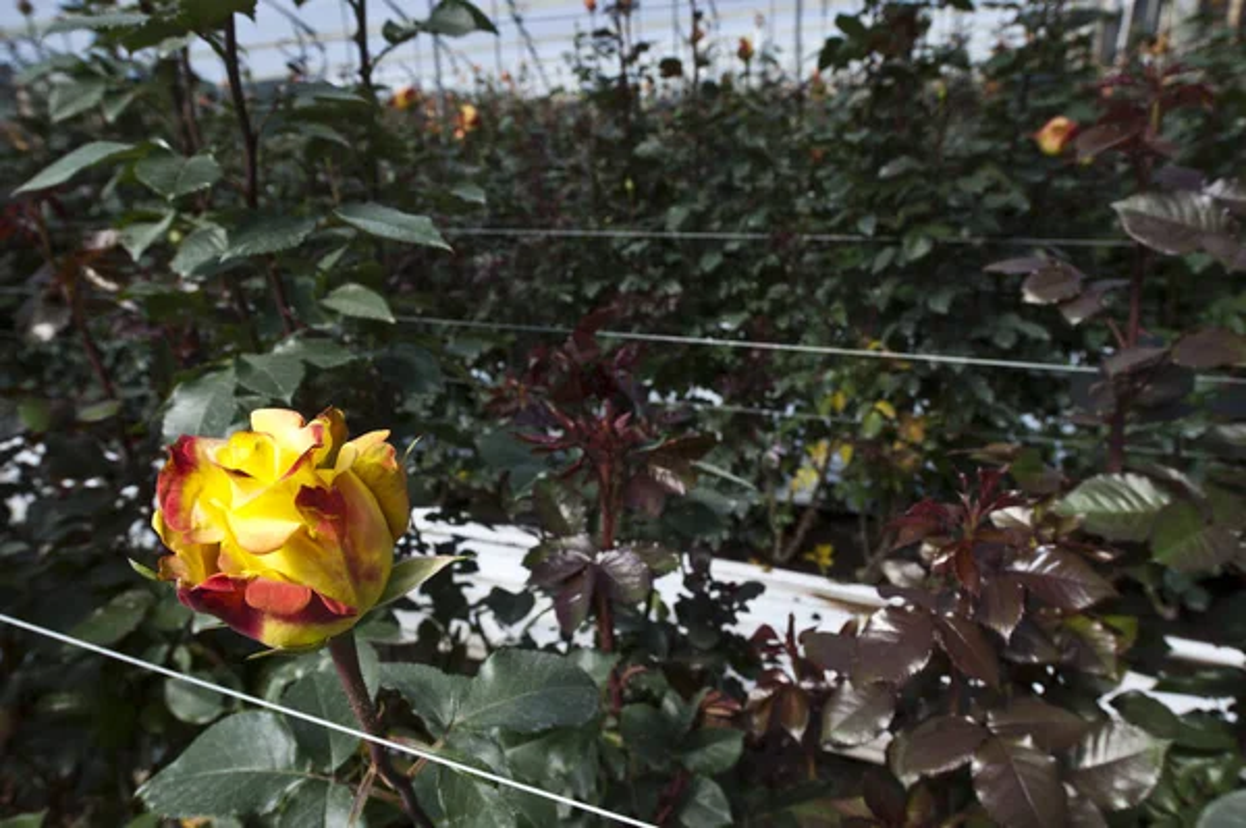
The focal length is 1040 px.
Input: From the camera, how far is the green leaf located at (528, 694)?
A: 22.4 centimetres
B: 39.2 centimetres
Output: B
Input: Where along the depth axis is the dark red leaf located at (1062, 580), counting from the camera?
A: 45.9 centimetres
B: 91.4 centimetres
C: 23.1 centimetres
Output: A
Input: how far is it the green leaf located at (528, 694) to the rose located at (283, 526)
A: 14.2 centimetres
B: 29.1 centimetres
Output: A
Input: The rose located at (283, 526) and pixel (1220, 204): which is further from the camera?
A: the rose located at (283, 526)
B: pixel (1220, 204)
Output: B
